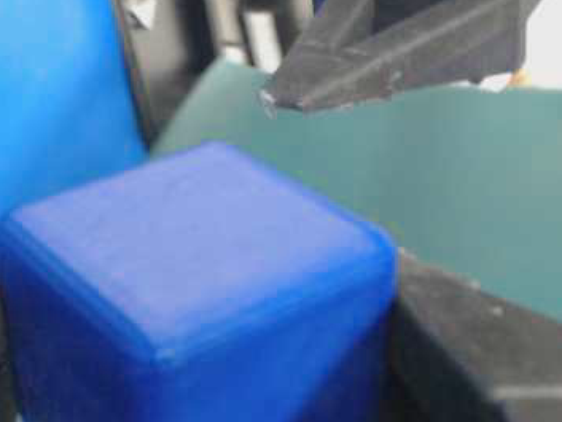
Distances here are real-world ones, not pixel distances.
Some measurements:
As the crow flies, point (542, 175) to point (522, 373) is 67.6 centimeters.
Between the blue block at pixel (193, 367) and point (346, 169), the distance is 67.7 centimeters.
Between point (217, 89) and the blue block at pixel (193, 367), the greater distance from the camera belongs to point (217, 89).
